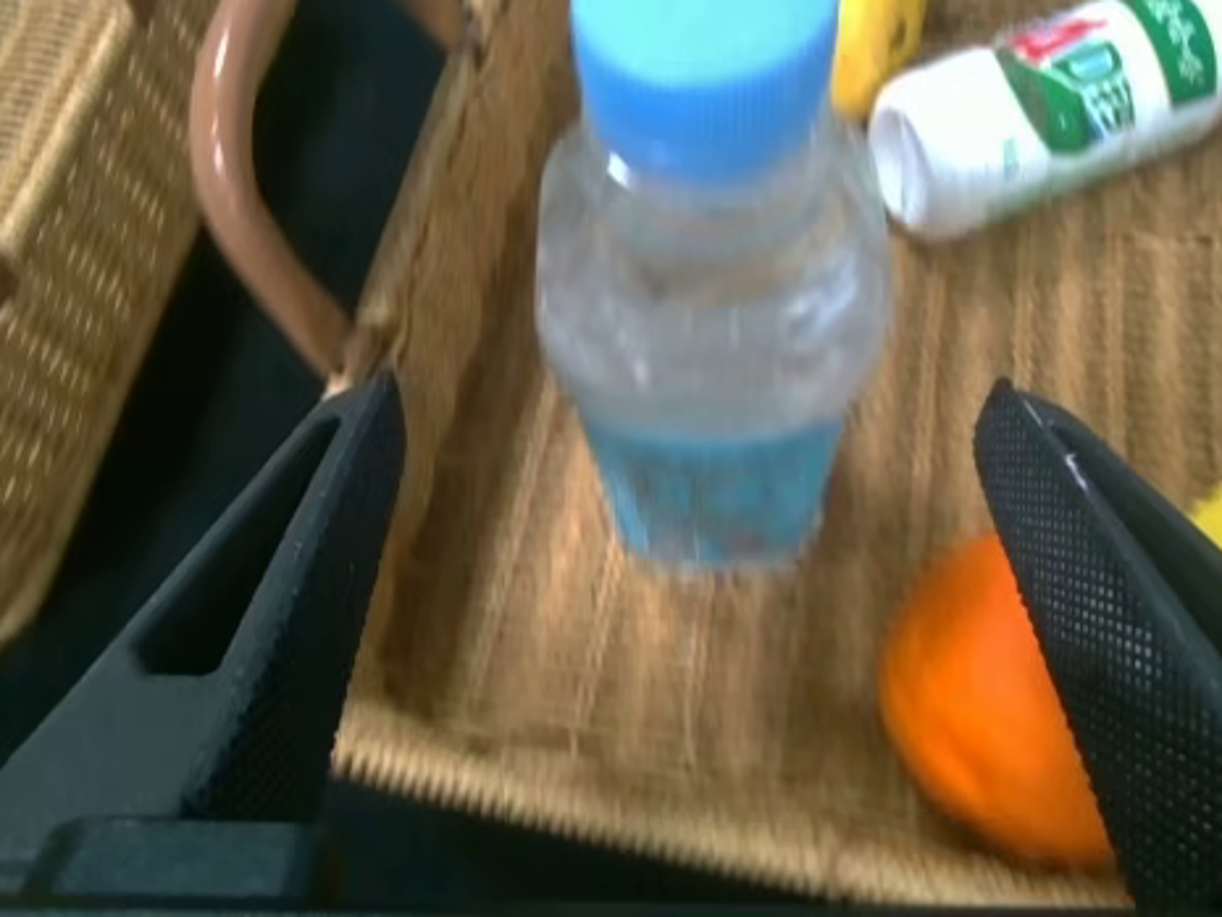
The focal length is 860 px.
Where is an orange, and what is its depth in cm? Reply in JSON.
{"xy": [973, 710], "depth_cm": 16.9}
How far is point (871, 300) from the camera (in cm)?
13.9
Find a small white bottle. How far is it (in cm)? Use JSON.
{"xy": [1026, 116], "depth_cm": 24.0}
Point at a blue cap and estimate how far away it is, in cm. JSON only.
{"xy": [702, 45], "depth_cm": 9.4}
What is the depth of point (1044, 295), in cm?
27.3
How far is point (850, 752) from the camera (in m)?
0.229
